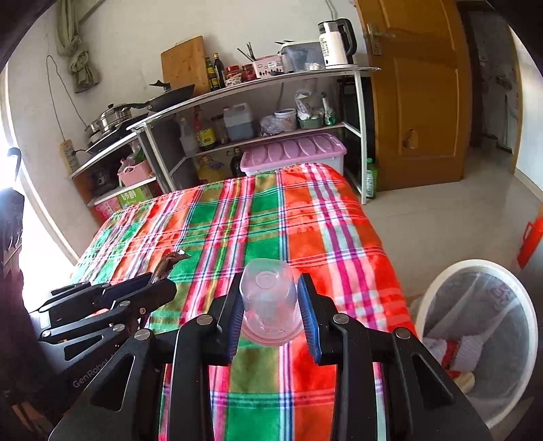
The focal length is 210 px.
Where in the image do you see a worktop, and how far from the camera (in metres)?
(305, 217), 0.277 metres

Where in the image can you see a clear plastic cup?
(269, 301)

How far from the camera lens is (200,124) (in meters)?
1.047

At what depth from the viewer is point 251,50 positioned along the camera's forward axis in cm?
74.6

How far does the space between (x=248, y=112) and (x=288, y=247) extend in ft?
3.365

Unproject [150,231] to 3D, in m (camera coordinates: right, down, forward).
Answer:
(-0.220, 0.005, 0.343)

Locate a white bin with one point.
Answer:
[475, 339]

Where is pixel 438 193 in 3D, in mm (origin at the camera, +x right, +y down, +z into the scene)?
(1070, -222, 997)

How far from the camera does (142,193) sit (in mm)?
1053

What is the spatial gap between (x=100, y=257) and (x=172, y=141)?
0.937 metres

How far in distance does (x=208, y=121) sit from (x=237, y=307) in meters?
1.228

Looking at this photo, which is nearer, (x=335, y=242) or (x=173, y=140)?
(x=335, y=242)

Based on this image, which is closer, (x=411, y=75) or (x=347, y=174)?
(x=411, y=75)

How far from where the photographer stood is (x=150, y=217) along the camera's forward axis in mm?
383

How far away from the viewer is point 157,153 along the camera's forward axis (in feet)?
2.887

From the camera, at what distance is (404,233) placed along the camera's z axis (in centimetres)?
86.4

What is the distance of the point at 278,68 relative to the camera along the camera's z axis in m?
0.783

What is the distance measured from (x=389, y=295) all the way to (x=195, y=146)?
124.8 centimetres

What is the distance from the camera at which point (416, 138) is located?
88.9cm

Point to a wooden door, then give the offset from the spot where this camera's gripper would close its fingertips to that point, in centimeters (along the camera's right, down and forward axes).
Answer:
[417,95], offset (78.4, -74.5, 59.9)

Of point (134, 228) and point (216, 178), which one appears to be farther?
point (216, 178)
